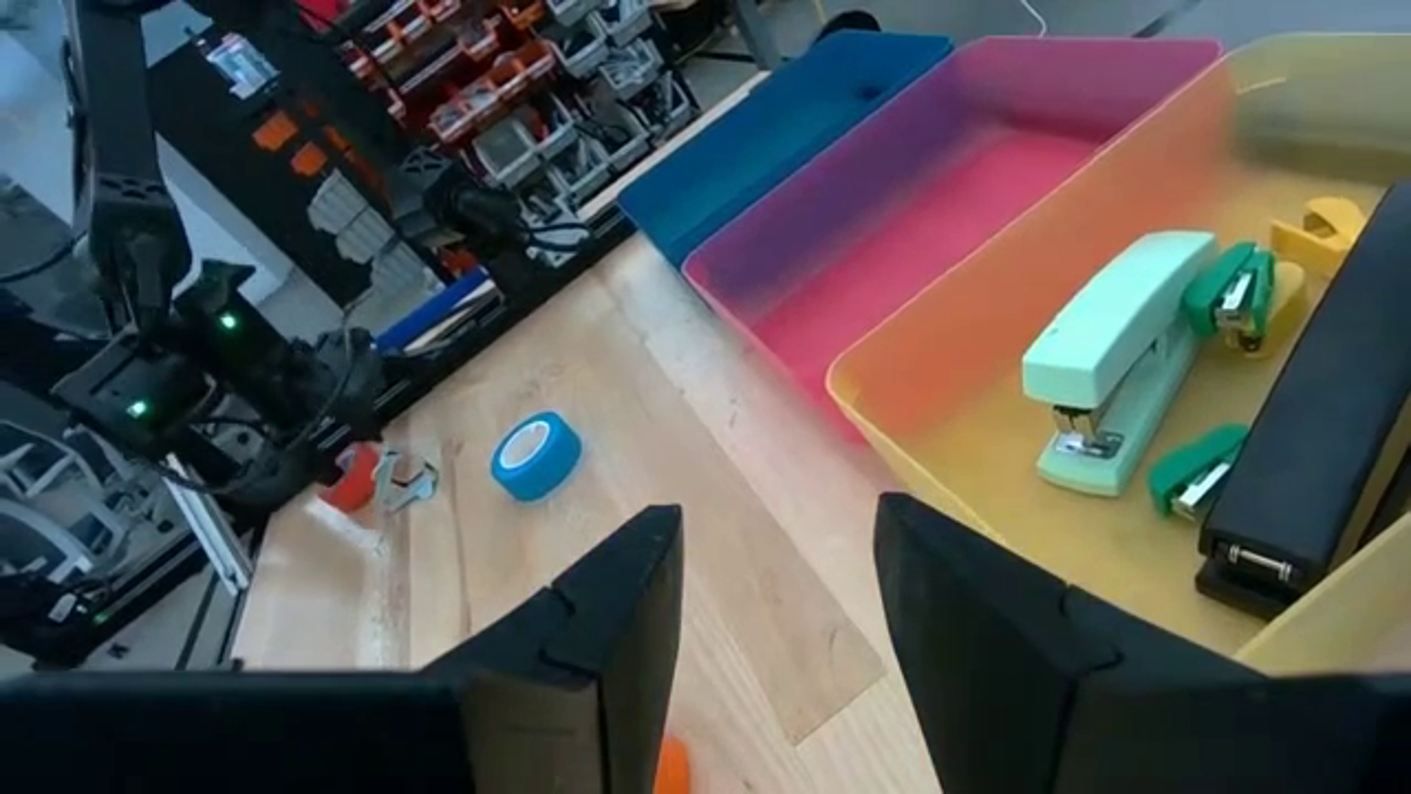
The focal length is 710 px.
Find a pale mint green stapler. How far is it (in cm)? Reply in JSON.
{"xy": [1110, 356], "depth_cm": 25.3}
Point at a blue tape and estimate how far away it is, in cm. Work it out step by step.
Position in the image: (541, 448)
Edge pixels: (506, 488), (568, 425)
Span in pixels = √((568 - 506)² + (488 - 425)²) = 88 px
True span ≈ 6.0 cm
Distance = focal length × true span / span in pixels = 710 × 6.0 / 88 = 48.4 cm
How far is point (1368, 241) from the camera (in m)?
0.227
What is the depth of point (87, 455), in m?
3.243
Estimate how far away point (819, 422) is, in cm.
39.9
